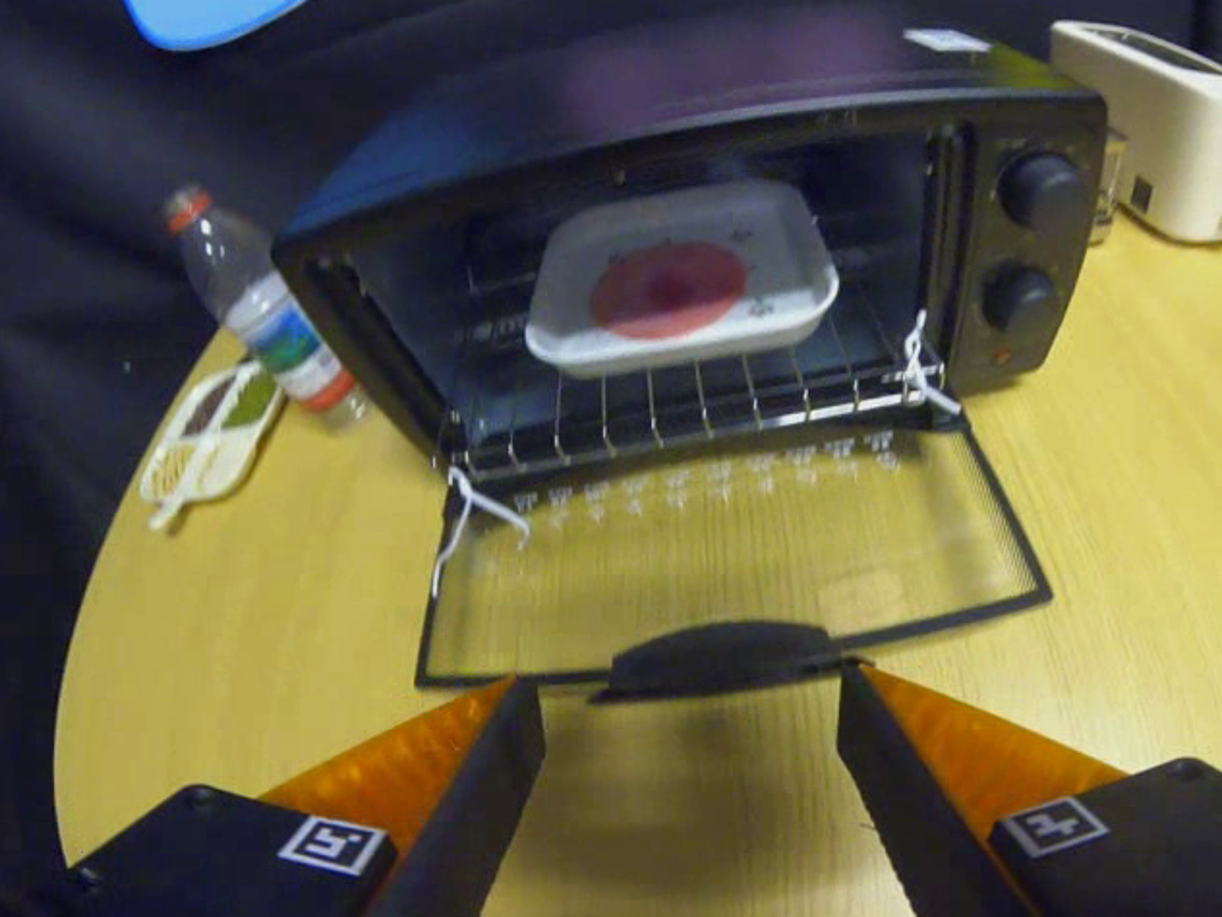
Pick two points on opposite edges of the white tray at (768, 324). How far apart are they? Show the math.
Actual span ~ 16.0 cm
Opposite edges: (530, 302), (830, 253)
Span in pixels = sqrt((830 - 530)**2 + (302 - 253)**2) = 304 px
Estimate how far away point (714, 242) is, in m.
0.34
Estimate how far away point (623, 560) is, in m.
0.30
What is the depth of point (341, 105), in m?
0.49
